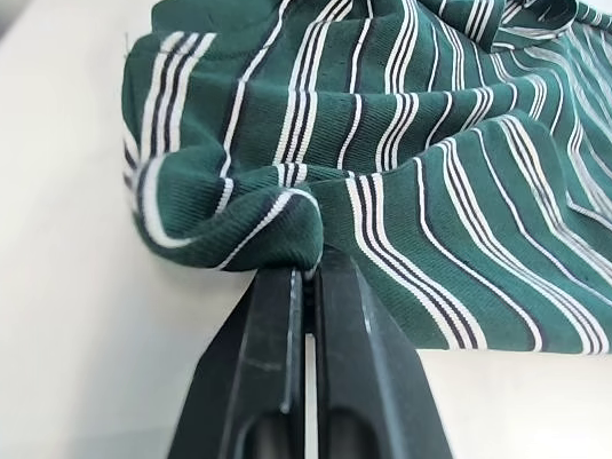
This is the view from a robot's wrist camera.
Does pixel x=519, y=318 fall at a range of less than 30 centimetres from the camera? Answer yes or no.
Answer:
yes
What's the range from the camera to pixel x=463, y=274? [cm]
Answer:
12.0 centimetres
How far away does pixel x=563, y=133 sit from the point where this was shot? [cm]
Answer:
20.0 centimetres
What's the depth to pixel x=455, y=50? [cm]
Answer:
19.4 centimetres
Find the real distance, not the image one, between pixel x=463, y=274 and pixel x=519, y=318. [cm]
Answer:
2.3 centimetres
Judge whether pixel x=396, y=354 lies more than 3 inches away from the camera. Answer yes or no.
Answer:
no
